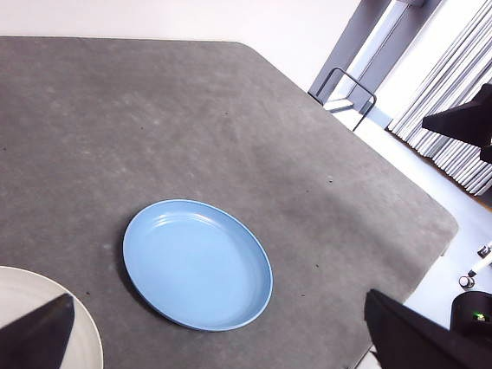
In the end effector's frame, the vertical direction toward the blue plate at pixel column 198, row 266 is down.
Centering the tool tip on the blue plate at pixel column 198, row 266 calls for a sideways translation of 1.2 inches left.
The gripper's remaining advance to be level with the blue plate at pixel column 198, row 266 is 13.5 inches.
